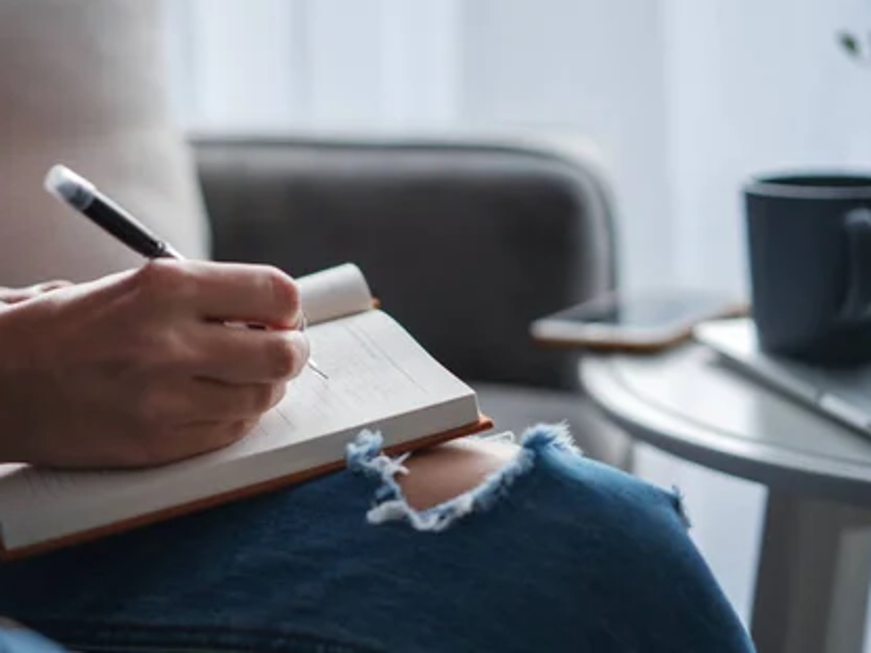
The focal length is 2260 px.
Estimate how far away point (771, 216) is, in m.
1.102
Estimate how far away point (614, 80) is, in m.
1.739
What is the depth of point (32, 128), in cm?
124.4
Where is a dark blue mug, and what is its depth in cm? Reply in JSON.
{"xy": [830, 264], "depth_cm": 108.9}
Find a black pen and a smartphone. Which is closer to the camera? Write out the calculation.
Black pen: at (116, 220), depth: about 93.9 cm
Smartphone: at (635, 319), depth: about 124.3 cm
Comparison: 93.9 < 124.3
Answer: black pen
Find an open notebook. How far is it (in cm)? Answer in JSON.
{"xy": [260, 457], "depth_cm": 86.7}
